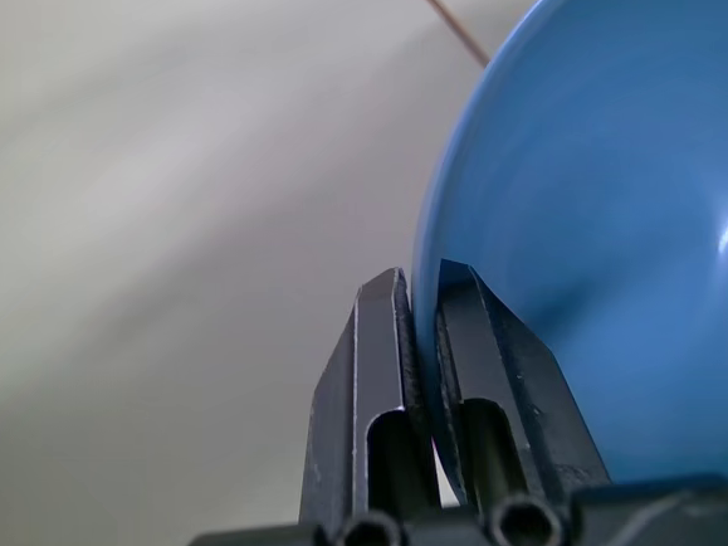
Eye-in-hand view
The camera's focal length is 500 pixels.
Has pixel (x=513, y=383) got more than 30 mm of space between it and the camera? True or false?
true
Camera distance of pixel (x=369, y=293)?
approximately 84 mm
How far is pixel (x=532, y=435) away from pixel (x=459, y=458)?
approximately 11 mm
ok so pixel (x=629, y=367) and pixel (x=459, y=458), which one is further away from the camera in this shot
pixel (x=629, y=367)
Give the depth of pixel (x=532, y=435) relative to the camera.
approximately 59 mm
